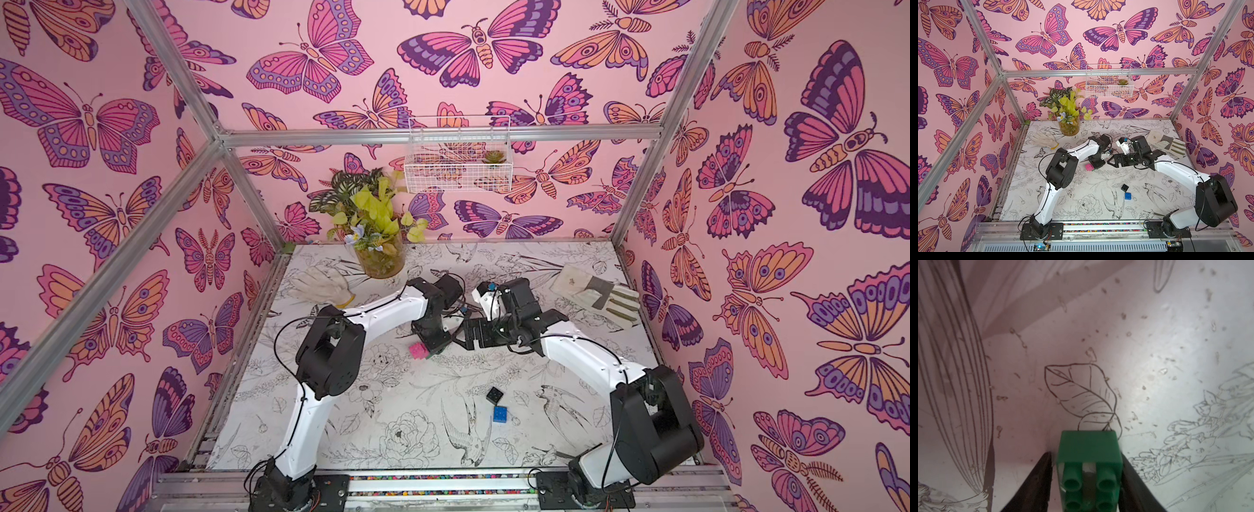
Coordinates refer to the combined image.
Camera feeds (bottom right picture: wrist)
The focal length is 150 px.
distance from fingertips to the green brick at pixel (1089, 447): 23 mm
